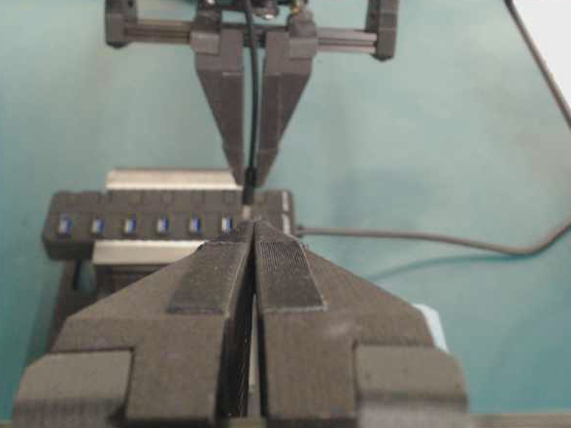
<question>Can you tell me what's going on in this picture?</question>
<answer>Two dark robot grippers are working over a USB hub with a row of blue ports on a teal surface, with cables around it.</answer>
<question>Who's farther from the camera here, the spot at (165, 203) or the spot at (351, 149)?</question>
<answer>the spot at (351, 149)</answer>
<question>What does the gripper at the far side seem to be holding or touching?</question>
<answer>A thin black cable, it seems</answer>
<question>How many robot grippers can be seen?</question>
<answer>Two</answer>
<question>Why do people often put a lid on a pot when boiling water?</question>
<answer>The lid traps heat, so the water boils faster.</answer>
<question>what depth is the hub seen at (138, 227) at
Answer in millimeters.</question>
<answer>377 mm</answer>
